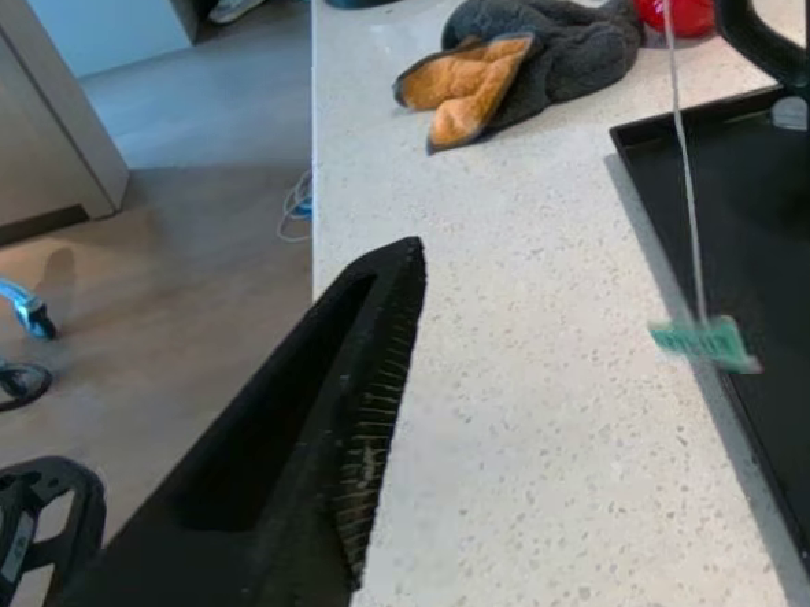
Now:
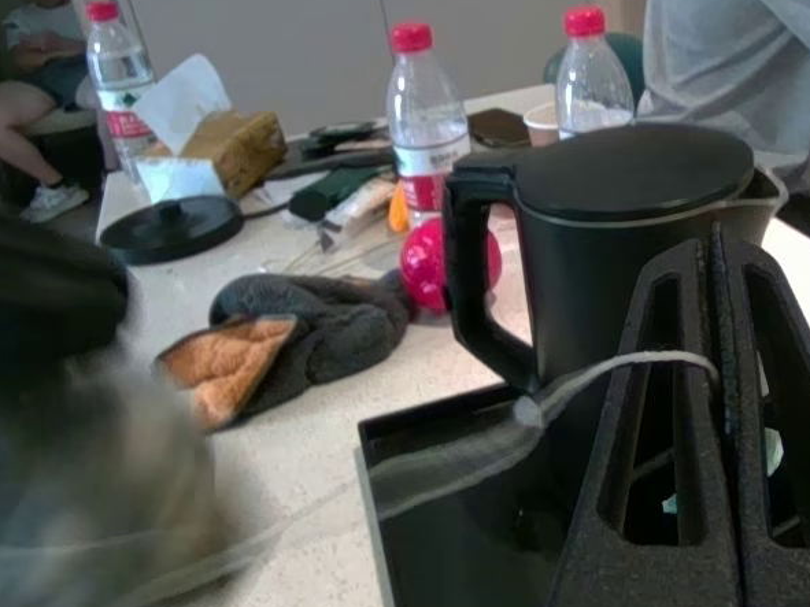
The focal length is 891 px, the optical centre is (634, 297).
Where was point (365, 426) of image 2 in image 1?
[618, 133]
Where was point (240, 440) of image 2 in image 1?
[488, 152]
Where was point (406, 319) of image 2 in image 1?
[637, 42]
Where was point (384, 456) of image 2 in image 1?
[639, 162]
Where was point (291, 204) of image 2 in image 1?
out of view
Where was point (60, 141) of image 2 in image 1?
out of view
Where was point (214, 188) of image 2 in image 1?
out of view
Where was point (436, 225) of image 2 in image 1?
out of view
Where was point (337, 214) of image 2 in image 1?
out of view
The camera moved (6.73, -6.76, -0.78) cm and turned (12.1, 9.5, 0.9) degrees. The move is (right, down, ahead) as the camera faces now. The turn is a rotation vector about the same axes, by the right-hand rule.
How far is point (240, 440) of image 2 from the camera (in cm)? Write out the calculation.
Match in image 1: (488, 152)
Lens distortion: small
With the camera's turn undone = (488, 152) rotated by (-12.1, -9.5, -0.9) degrees = (332, 343)
Parallax in y = 343 - 440 = -97 px
Pixels from centre = 343 - 297 = 46 px
Depth = (focal length * move down - pixels from centre * move ahead) / parallax = (891 * (-6.76) - 46 * (-0.78)) / (-97) = (-6023.16 - (-35.88)) / (-97) = -5987.28 / (-97) = 61.7 cm
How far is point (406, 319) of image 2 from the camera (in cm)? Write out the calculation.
Match in image 1: (637, 42)
Lens distortion: small
With the camera's turn undone = (637, 42) rotated by (-12.1, -9.5, -0.9) degrees = (488, 236)
Parallax in y = 236 - 319 = -83 px
Pixels from centre = 236 - 297 = -61 px
Depth = (focal length * move down - pixels from centre * move ahead) / parallax = (891 * (-6.76) - (-61) * (-0.78)) / (-83) = (-6023.16 - 47.58) / (-83) = -6070.74 / (-83) = 73.1 cm
